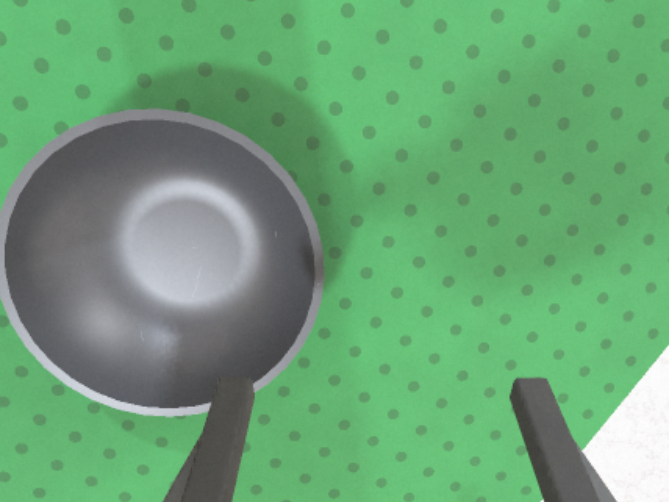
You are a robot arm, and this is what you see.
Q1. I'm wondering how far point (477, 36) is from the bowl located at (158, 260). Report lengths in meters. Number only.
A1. 0.141

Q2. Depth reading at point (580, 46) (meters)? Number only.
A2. 0.169

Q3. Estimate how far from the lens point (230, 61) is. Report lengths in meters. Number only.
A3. 0.165

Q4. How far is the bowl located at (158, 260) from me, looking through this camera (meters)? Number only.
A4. 0.177

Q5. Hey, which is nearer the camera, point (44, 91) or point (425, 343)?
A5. point (44, 91)

